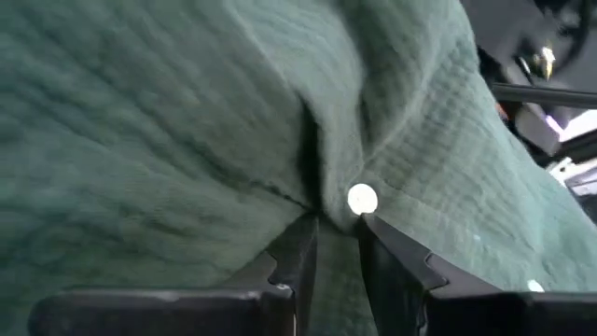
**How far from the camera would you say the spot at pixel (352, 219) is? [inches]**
4.0 inches

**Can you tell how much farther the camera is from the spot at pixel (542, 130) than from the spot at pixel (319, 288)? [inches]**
5.2 inches

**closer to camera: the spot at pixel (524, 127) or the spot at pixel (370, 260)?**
the spot at pixel (370, 260)

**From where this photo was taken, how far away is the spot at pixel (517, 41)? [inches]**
7.6 inches

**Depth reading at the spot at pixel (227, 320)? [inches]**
1.4 inches

